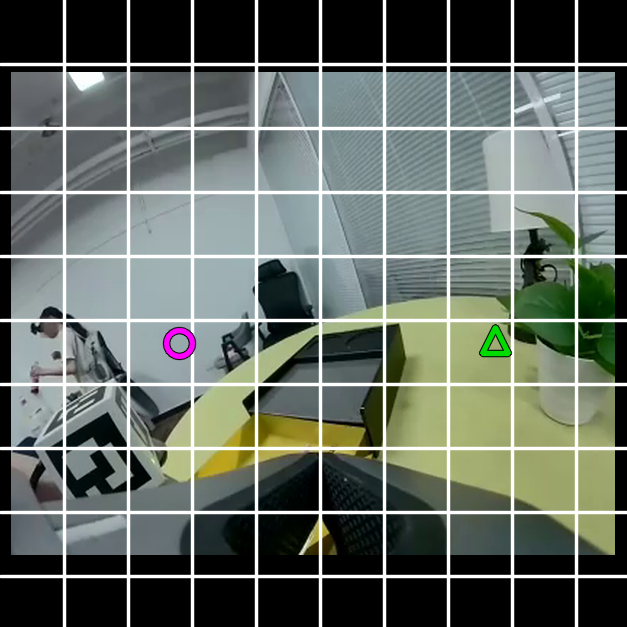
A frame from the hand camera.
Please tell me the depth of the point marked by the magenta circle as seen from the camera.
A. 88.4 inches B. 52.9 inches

A. 88.4 inches

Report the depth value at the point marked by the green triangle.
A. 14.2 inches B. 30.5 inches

A. 14.2 inches

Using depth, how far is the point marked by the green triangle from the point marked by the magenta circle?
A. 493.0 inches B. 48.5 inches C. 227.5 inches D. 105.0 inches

D. 105.0 inches

